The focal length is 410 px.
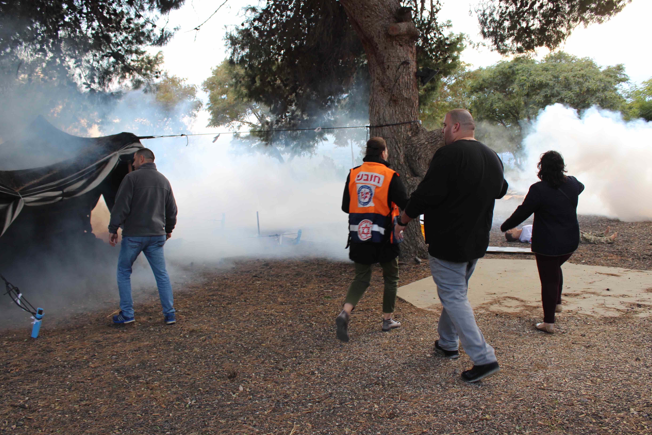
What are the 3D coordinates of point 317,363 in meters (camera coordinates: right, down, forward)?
(-0.07, 1.15, 3.26)

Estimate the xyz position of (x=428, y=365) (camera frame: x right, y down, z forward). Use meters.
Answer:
(0.77, 1.11, 3.09)

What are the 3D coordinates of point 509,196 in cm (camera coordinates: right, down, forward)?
(914, -107, 2045)

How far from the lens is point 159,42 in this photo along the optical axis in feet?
26.0

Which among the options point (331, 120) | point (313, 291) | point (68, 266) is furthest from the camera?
point (331, 120)

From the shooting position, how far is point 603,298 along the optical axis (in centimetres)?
465

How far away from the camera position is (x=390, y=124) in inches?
271

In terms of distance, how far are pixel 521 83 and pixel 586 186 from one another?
26.3 ft

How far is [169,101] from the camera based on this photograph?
24799mm

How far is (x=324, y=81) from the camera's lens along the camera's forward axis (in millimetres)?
9741

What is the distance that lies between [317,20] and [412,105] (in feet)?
11.0

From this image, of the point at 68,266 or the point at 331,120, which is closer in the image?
the point at 68,266

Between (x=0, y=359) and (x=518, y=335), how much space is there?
451cm

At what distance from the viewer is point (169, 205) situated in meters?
4.52

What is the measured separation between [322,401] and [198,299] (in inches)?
128

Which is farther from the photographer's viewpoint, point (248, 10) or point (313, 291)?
point (248, 10)

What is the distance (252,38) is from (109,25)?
2863mm

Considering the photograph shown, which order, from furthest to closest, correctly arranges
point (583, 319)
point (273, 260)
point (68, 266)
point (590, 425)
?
point (273, 260)
point (68, 266)
point (583, 319)
point (590, 425)

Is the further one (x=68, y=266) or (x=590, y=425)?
(x=68, y=266)

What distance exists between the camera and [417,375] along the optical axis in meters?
2.95

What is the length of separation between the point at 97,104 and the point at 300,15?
14.8ft

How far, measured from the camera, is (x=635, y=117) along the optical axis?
66.4ft

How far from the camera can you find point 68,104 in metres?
7.93
